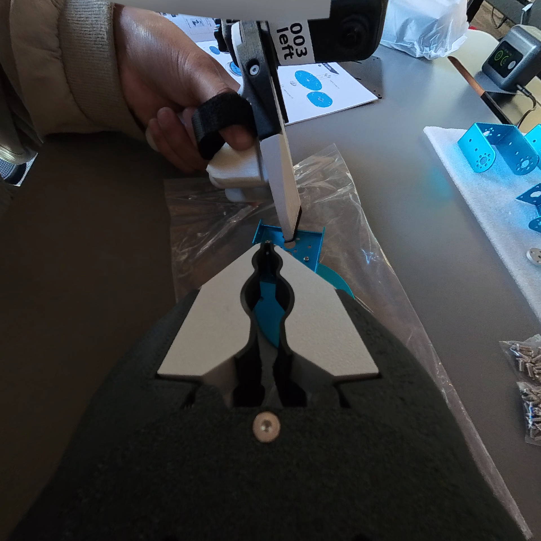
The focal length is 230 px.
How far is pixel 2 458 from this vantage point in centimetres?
11.9

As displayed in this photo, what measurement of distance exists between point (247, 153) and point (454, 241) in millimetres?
215

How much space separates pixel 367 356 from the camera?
0.226 ft

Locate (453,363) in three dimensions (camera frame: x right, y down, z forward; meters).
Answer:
(0.137, 0.070, 0.170)

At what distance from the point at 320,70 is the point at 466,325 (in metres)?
0.388

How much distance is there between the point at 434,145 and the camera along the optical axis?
289 millimetres

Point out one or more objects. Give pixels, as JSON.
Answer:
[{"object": "tiny screw", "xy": [267, 241]}]

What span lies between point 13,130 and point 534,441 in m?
0.563

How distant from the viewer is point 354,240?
8.24 inches

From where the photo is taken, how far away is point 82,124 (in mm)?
209

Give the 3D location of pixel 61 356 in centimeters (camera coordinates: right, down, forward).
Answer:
(-13.2, 5.4, 14.3)

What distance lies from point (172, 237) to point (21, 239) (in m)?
0.109

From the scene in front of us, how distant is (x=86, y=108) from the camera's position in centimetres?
19.5

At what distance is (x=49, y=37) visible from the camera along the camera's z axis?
172 mm

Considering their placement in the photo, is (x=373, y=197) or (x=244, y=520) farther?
(x=373, y=197)

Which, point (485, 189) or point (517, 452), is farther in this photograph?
point (485, 189)

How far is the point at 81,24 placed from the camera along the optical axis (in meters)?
0.167
